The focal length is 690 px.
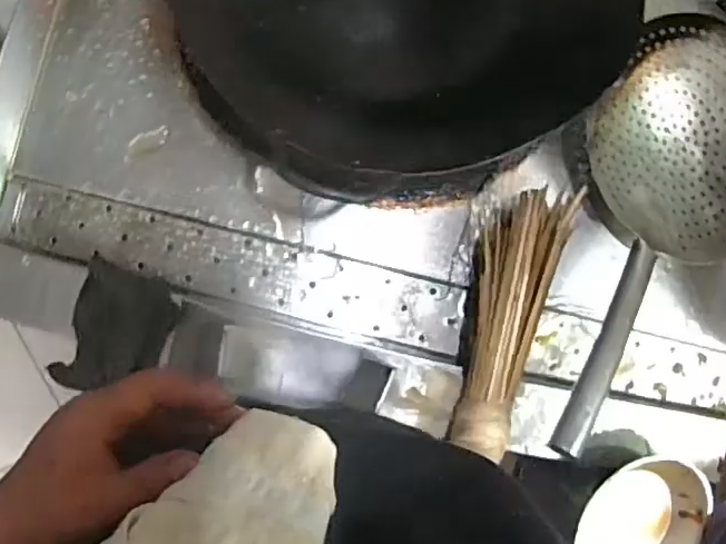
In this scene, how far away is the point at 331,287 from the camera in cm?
69.7

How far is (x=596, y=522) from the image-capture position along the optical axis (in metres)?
0.65

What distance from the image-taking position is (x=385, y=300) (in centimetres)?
70.3

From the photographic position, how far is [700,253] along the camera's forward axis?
690mm

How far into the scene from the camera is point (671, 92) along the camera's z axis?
663 mm

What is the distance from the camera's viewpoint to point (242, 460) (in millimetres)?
263

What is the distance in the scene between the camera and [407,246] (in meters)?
0.72

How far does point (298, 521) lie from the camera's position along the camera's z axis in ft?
0.80

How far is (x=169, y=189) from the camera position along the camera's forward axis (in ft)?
2.25
